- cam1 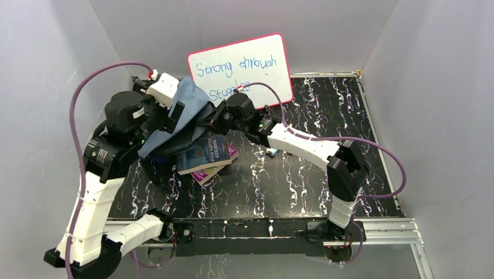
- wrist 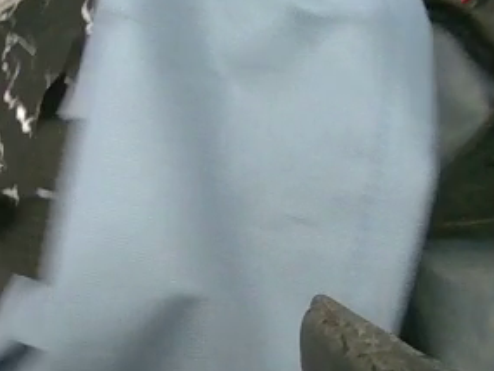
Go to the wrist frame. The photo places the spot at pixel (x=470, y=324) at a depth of 26 cm.
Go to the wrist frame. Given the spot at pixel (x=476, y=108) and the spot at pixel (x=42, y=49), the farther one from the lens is the spot at pixel (x=42, y=49).
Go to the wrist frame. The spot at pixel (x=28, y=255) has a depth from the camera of 60 cm.
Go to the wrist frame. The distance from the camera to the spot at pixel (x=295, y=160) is 22 cm.
